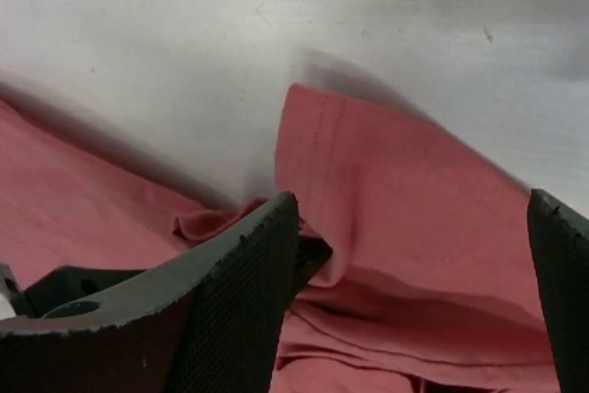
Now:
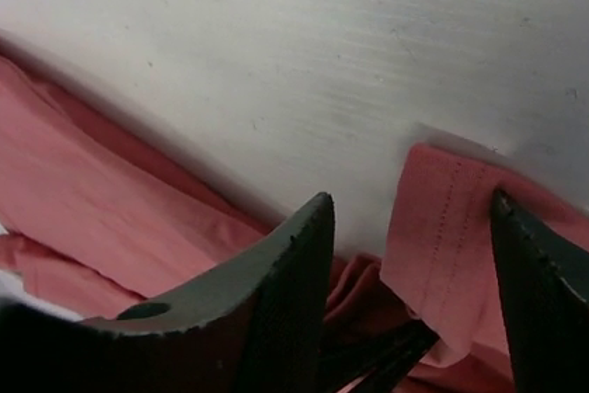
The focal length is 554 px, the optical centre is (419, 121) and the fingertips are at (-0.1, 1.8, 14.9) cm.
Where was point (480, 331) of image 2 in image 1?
[356, 254]
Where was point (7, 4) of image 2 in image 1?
out of view
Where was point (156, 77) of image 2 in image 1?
[97, 81]
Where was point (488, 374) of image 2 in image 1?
[369, 292]
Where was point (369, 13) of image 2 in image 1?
out of view
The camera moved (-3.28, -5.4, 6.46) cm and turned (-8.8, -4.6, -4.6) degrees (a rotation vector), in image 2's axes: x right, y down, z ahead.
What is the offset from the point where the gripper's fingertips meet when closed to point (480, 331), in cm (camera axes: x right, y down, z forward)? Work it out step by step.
Same point in image 1: (356, 254)
Lens distortion: small
With the camera's turn undone = (356, 254) rotated by (8.8, 4.6, 4.6) degrees = (395, 163)
Parallax in y = 163 - 331 = -168 px
Pixels from centre = 163 - 121 = 42 px
Depth = (focal length · move down - pixels from centre · move ahead) / parallax = (554 · (-5.4) - 42 · 6.46) / (-168) = (-2991.6 - 271.32) / (-168) = -3262.92 / (-168) = 19.4 cm
Right of the camera = (x - centre x) · depth / focal length = (480 - 419) · 19.4 / 554 = 2.1 cm
Down from the camera = (y - centre y) · depth / focal length = (331 - 121) · 19.4 / 554 = 7.4 cm
Offset = (right, down, depth) - fingertips = (2.1, 7.4, 19.4) - (-0.1, 1.8, 14.9) = (2.2, 5.6, 4.5) cm
Is that point where the fingertips would close? no
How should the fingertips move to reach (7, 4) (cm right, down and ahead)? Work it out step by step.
Same point in image 1: out of view, so can't triangulate
Depth ≈ 21.1 cm
Right of the camera ≈ -15.9 cm
Down from the camera ≈ -4.5 cm
Offset = (right, down, depth) - fingertips = (-15.9, -4.5, 21.1) - (-0.1, 1.8, 14.9) = (-15.8, -6.3, 6.2) cm
Is that point where the fingertips would close? no
